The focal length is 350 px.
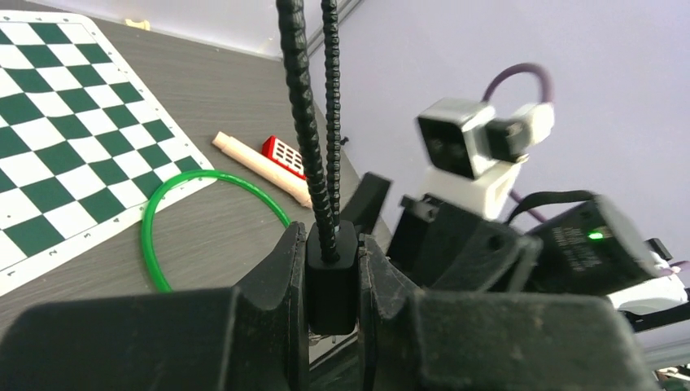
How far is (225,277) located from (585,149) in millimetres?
709

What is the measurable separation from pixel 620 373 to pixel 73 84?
629 millimetres

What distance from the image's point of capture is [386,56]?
34.87 inches

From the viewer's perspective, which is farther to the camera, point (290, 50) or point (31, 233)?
point (31, 233)

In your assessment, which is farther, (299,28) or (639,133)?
(639,133)

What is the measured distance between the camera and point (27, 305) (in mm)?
337

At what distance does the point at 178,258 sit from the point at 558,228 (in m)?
0.439

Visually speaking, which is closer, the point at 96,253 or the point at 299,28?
the point at 299,28

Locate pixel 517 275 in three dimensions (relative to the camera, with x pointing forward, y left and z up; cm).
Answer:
(16.0, -7.9, -3.6)

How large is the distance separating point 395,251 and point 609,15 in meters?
0.713

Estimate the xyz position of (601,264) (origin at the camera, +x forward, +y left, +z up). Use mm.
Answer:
(199, -147, -39)

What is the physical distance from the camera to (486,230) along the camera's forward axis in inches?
6.49

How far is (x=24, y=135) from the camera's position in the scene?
40.7cm

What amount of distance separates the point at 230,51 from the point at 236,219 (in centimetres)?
43.8

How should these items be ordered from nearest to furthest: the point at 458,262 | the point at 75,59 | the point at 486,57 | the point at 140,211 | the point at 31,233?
1. the point at 458,262
2. the point at 31,233
3. the point at 140,211
4. the point at 75,59
5. the point at 486,57

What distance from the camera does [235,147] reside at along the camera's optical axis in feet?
2.010

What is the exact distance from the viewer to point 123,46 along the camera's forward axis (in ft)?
1.906

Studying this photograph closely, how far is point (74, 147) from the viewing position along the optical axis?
442 mm

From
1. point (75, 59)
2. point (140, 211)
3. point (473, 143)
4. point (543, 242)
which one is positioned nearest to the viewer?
point (473, 143)

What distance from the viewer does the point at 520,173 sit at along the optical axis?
0.764 m

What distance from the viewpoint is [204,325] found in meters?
0.036

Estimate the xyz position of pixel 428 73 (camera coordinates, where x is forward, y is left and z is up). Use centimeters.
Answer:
(83.7, -19.9, 29.3)

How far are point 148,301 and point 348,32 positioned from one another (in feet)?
3.284
